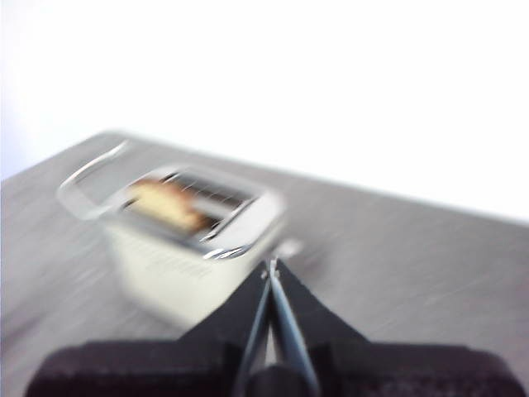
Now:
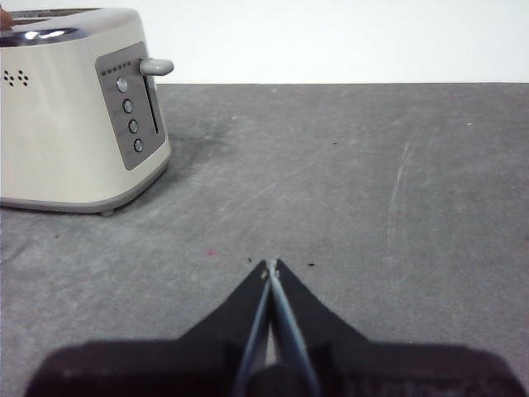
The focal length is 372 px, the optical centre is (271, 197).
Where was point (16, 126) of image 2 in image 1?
[193, 289]
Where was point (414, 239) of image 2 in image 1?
out of view
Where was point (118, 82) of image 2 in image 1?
hidden
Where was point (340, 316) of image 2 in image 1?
on the gripper
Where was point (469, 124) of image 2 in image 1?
out of view
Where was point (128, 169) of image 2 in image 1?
hidden
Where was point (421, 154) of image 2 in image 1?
[496, 333]
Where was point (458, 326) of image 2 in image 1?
out of view
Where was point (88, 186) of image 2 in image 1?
hidden
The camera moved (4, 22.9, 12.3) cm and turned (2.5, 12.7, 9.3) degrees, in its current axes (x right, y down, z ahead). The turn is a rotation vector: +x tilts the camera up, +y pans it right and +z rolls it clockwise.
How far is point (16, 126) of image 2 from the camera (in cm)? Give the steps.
Same point in image 1: (193, 289)
Lens distortion: small
Without the rotation = (193, 289) rotated by (-2.5, -12.7, -9.3) degrees = (119, 333)
Disparity in y = 333 − 126 = 207 px
Pixels from centre = 333 − 197 = 136 px
Depth = (focal length × move down − pixels from centre × move ahead) ÷ disparity = (372 × 22.9 − 136 × 12.3) ÷ 207 = (8518.8 − 1672.8) ÷ 207 = 6846 ÷ 207 = 33.1 cm
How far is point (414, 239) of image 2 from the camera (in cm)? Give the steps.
Same point in image 1: out of view, so can't triangulate
Depth by eye ≈ 32.9 cm
